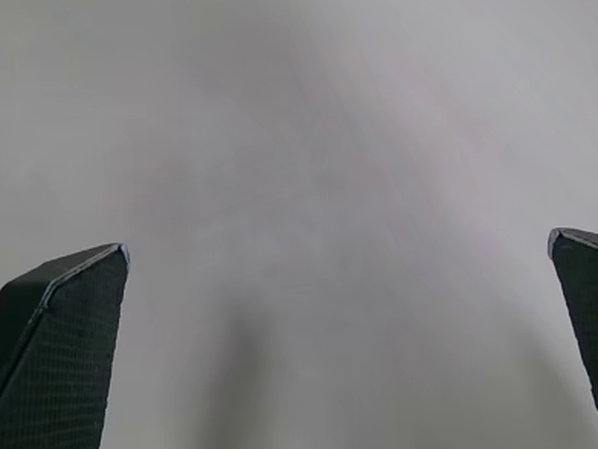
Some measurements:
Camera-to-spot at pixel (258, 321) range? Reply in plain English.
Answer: Depth: 16.3 cm.
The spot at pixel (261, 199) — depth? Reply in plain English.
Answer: 19.1 cm.
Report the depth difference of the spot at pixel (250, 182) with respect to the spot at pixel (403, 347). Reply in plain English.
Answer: I'd say 2.9 cm.
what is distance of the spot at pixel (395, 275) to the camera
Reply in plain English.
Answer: About 18.2 cm.
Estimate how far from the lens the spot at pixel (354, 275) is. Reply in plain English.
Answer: Close to 18.0 cm.
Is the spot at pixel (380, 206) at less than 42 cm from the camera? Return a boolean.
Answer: true
